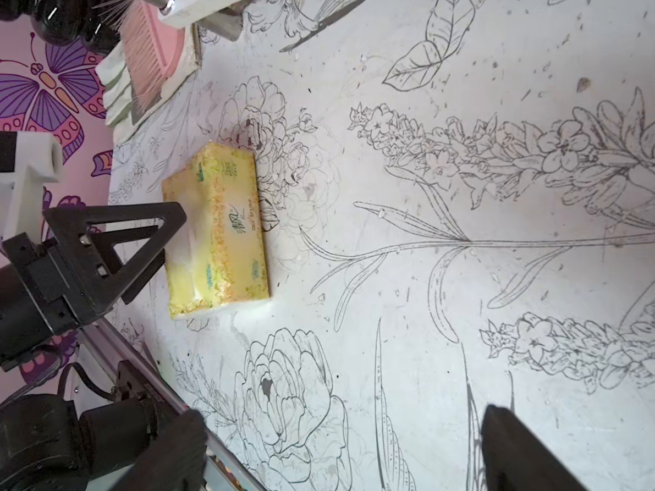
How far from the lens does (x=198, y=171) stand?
0.30 m

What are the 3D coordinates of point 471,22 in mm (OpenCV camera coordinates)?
(80, -115, 194)

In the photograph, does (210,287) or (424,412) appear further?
(210,287)

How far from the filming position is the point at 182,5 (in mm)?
293

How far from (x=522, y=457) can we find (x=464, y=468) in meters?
0.14

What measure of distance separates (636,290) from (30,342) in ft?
1.10

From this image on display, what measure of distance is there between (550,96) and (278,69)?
0.22 meters

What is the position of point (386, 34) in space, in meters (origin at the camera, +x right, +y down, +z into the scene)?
(0.039, -0.129, 0.234)

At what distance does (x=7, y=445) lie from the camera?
32.8 cm

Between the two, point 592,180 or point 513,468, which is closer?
point 513,468

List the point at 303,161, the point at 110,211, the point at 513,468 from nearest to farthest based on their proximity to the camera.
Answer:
the point at 513,468 < the point at 110,211 < the point at 303,161

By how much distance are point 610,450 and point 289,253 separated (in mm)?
218

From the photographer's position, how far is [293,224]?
0.29 meters

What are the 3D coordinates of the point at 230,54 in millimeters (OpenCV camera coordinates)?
(-97, -180, 365)

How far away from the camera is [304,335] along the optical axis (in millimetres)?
283

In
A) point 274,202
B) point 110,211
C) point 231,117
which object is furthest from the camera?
point 231,117

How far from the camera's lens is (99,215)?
0.767ft

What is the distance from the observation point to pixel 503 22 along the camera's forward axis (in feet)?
0.60

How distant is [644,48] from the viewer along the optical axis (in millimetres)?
143

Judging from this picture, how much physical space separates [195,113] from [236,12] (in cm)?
11.3

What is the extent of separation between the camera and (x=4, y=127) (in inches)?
21.69

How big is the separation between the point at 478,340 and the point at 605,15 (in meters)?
0.15

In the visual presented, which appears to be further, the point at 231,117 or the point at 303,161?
the point at 231,117
